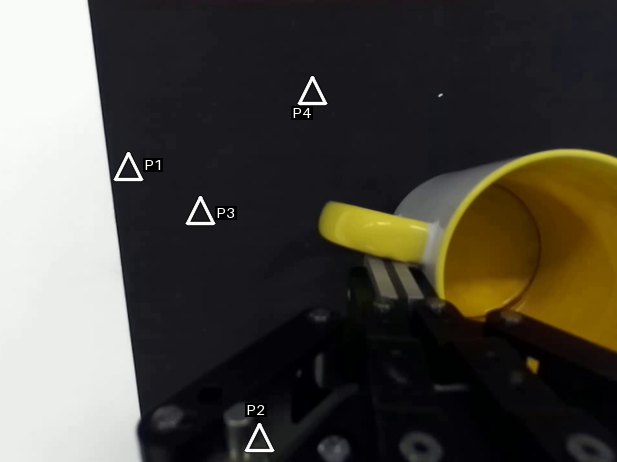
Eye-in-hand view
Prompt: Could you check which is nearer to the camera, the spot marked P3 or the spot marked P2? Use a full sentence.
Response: Between the spot marked P3 and the spot marked P2, the lens is nearest to the spot marked P2.

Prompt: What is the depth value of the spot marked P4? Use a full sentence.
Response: From where the picture was taken, the spot marked P4 is about 0.231 m away.

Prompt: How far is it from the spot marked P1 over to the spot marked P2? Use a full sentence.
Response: The real-world distance between the spot marked P1 and the spot marked P2 is approximately 0.187 m.

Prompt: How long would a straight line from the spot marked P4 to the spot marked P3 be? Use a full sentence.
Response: As the crow flies, the spot marked P4 to the spot marked P3 is 0.088 m.

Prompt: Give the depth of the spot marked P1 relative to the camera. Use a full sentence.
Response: Along the camera's viewing axis, the spot marked P1 is 0.234 m out.

